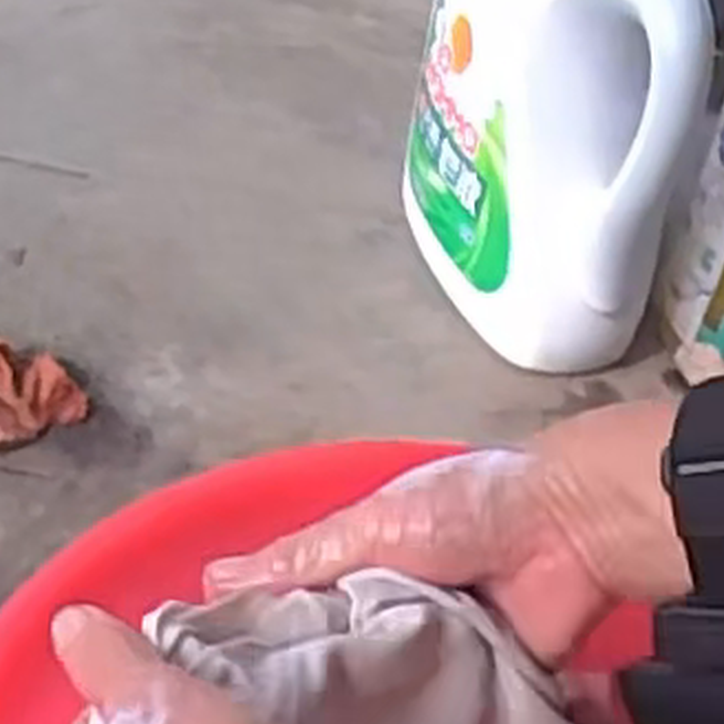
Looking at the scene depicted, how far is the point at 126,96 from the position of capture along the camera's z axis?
0.984 metres

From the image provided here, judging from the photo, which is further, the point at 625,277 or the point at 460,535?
the point at 625,277

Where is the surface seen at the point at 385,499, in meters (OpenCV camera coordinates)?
(0.007, 0.045, 0.461)

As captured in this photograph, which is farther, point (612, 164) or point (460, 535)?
point (612, 164)

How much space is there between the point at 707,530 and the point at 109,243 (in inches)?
20.48

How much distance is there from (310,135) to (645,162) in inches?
12.52

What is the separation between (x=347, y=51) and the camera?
1.099 m

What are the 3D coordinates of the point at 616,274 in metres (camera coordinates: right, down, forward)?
(0.136, -0.047, 0.764)

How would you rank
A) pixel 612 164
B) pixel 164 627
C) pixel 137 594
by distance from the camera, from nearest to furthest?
pixel 164 627 < pixel 137 594 < pixel 612 164

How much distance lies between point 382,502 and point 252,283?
0.387 meters

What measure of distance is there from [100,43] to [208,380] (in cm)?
39.9

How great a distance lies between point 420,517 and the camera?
453 millimetres

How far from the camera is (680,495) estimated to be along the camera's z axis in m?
0.412

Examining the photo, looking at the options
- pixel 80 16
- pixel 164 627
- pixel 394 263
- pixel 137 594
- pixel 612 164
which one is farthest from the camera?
pixel 80 16

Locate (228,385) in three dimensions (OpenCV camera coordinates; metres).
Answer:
(-0.073, 0.013, 0.762)

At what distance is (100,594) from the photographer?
48.2 cm

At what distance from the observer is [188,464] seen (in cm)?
71.6

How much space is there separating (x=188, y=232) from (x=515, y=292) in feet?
0.675

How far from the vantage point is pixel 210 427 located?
0.734 metres

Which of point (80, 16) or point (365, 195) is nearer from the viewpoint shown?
point (365, 195)

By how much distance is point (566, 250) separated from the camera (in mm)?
766

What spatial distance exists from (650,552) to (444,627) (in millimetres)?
67

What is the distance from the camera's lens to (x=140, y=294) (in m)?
0.808
